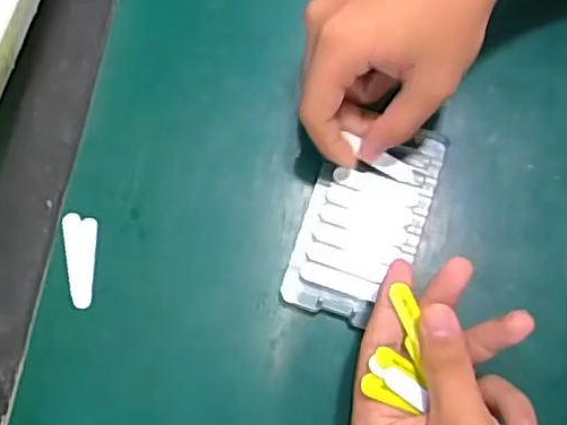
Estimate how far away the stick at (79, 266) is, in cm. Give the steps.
Endpoints: (79, 214), (79, 309)
Real size ≈ 5.4 cm
Size in pixels = 309 - 214 = 95 px
Focal length ≈ 680 px
Depth = focal length × real size / size in pixels = 680 × 5.4 / 95 = 38.7 cm
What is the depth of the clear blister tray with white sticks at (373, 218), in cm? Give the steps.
Endpoints: (425, 130), (357, 328)
Real size ≈ 12.1 cm
Size in pixels = √((425 - 357)² + (328 - 130)²) = 209 px
Depth = focal length × real size / size in pixels = 680 × 12.1 / 209 = 39.4 cm
